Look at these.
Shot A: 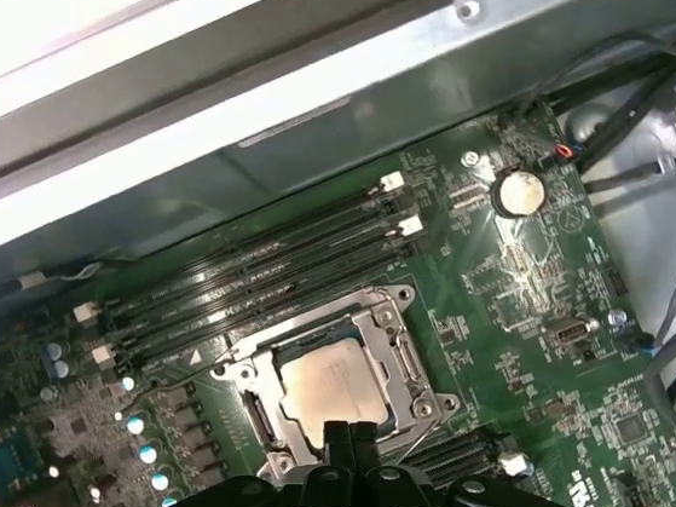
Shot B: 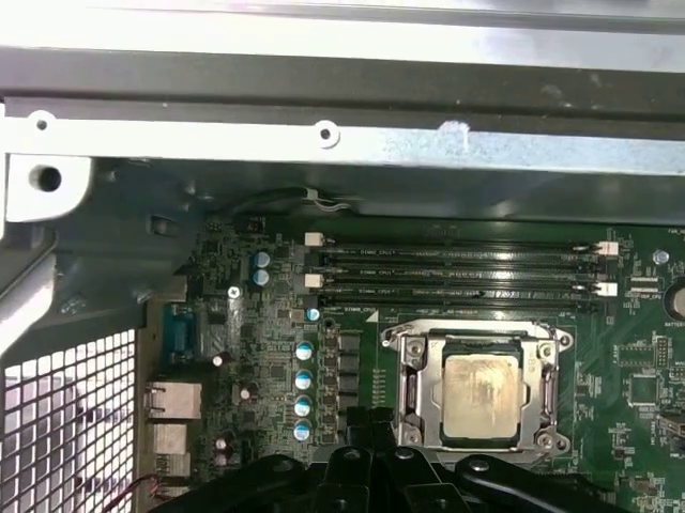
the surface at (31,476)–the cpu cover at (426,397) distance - 16.4cm.
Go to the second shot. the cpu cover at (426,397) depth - 21.7cm.
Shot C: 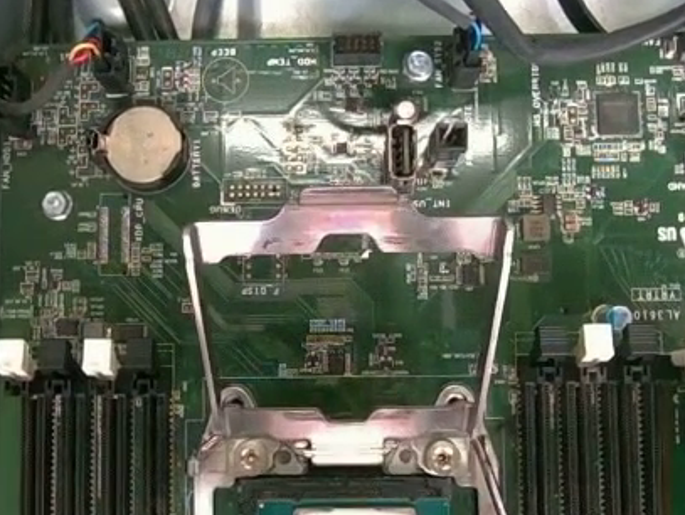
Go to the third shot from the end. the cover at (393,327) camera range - 22.0cm.
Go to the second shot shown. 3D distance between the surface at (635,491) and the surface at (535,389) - 8.3cm.
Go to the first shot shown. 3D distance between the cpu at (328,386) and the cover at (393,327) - 4.0cm.
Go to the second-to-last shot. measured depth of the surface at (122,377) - 17.5cm.
